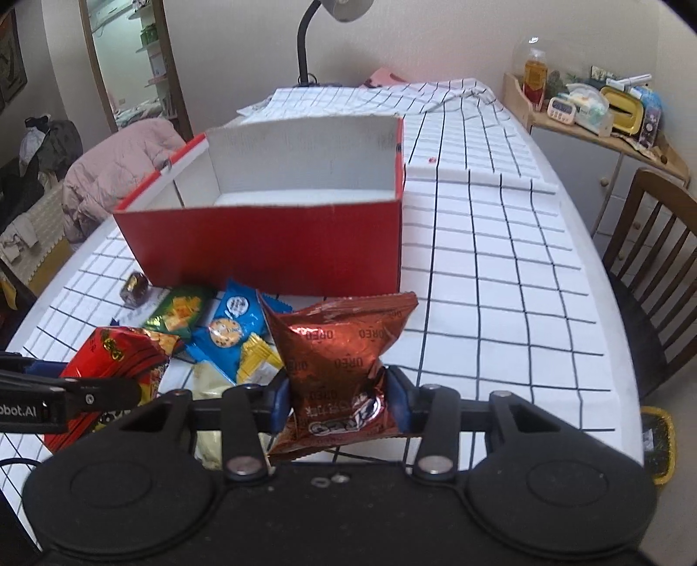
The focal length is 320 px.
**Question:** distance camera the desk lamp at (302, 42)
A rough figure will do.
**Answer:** In camera coordinates, the desk lamp at (302, 42) has a depth of 737 mm.

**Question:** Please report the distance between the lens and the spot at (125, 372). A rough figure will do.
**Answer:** The photo places the spot at (125, 372) at a depth of 150 mm.

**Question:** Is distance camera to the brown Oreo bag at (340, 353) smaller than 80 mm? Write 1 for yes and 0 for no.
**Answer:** 0

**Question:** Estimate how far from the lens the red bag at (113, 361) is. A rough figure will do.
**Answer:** The red bag at (113, 361) appears at a camera distance of 146 mm.

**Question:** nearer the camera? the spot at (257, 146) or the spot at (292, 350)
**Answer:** In the depth comparison of the spot at (257, 146) and the spot at (292, 350), the closer one is the spot at (292, 350).

